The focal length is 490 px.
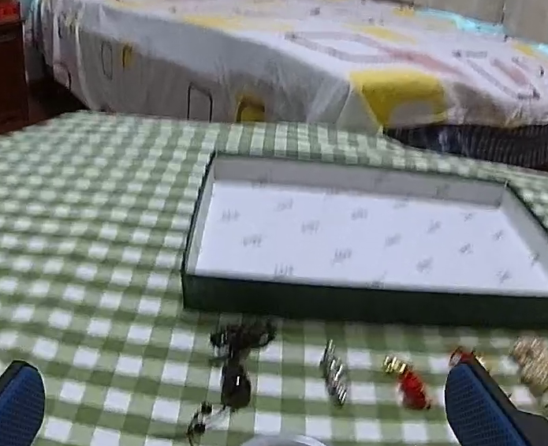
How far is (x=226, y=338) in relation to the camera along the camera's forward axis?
0.972ft

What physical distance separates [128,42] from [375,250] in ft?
3.55

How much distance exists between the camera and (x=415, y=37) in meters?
1.28

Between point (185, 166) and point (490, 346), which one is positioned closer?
point (490, 346)

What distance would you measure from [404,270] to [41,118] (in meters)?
2.03

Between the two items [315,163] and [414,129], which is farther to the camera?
[414,129]

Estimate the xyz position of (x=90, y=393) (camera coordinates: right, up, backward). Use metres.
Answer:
(-0.107, -0.100, -0.258)

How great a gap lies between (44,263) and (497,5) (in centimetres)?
202.9

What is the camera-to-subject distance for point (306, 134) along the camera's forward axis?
65.2 centimetres

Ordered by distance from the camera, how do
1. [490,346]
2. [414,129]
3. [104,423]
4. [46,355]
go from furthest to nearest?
1. [414,129]
2. [490,346]
3. [46,355]
4. [104,423]

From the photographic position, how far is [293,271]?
0.38 m

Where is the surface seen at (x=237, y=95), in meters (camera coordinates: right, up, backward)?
(-0.067, 0.240, -0.895)

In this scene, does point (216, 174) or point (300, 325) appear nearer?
point (300, 325)

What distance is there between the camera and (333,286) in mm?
316

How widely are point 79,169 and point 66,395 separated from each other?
1.019ft

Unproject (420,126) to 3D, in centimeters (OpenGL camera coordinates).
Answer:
(25.1, 16.4, -79.6)

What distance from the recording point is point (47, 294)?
32.6 centimetres

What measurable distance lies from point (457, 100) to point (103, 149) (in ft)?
2.08

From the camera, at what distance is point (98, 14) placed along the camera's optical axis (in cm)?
142.7

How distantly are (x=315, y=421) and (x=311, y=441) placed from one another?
1.7 centimetres

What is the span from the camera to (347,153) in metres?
0.59

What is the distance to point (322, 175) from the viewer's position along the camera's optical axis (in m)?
0.50

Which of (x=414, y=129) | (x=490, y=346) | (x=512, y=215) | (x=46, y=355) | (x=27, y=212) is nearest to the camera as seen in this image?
(x=46, y=355)
